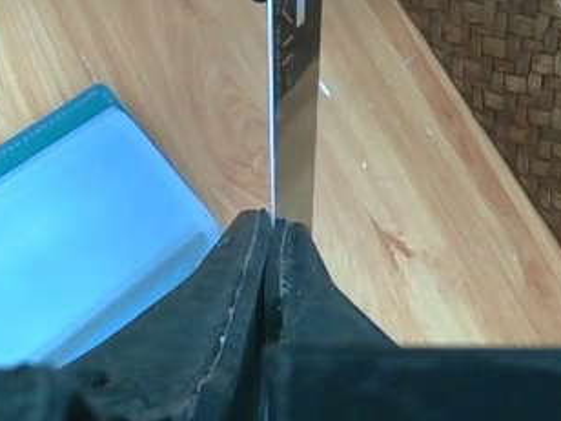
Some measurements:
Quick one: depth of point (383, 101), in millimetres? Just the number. 355
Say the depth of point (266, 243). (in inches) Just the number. 5
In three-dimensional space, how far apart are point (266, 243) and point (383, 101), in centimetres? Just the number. 24
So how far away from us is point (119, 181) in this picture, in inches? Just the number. 11
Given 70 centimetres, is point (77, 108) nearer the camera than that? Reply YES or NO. YES
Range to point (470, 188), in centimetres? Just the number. 36
